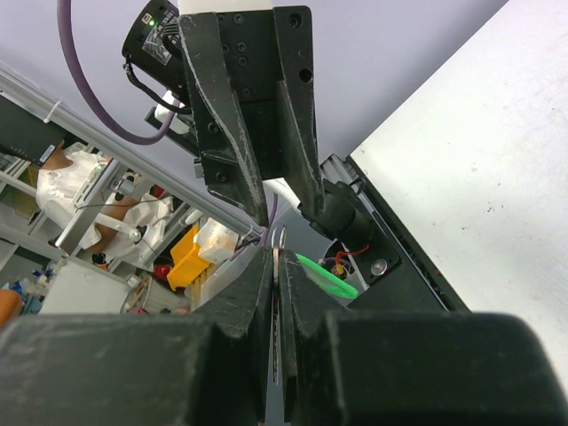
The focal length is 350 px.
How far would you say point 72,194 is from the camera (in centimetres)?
137.9

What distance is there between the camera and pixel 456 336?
0.106 ft

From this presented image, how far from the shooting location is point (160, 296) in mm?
2798

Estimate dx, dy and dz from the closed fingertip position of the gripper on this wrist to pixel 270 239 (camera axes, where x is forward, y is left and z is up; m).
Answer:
(0.739, 0.027, -0.051)

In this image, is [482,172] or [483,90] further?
[483,90]

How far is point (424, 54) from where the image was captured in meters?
0.763

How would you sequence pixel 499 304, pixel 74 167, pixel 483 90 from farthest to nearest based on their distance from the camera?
pixel 74 167 → pixel 483 90 → pixel 499 304

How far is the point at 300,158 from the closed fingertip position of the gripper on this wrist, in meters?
0.054

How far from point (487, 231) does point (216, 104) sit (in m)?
0.444

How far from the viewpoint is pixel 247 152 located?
168 mm

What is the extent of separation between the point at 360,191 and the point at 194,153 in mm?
343

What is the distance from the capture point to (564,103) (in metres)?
0.490

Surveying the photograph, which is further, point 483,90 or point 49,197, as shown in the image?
point 49,197

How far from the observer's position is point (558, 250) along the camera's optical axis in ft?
1.316

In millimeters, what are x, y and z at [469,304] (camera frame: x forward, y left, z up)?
(446, -241, -120)

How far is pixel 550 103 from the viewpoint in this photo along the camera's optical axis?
0.506 meters

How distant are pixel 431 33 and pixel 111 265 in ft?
9.940

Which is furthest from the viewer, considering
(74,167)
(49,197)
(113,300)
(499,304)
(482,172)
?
(113,300)

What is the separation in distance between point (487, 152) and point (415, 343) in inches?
23.96

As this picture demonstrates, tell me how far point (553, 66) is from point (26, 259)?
3.622 meters

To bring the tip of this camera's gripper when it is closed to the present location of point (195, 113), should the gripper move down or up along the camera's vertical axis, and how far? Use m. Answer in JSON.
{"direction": "up", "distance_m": 0.077}

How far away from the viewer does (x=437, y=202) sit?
56.6 cm

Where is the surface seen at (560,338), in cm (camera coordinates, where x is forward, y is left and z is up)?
(36.0, -29.0, -13.2)

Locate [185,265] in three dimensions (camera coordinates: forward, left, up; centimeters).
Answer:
(104.6, 29.1, -16.2)

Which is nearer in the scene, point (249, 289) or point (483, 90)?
point (249, 289)

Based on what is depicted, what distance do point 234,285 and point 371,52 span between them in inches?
30.21

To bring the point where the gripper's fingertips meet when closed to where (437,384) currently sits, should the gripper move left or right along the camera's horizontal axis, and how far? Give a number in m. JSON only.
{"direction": "right", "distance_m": 0.016}
